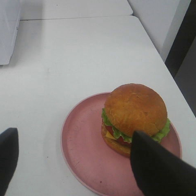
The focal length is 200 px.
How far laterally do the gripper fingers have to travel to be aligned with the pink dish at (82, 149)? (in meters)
0.014 meters to the right
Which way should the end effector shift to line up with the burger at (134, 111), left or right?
Right
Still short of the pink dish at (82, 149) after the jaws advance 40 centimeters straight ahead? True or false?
False
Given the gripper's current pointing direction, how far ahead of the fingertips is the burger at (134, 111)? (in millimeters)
176 millimeters
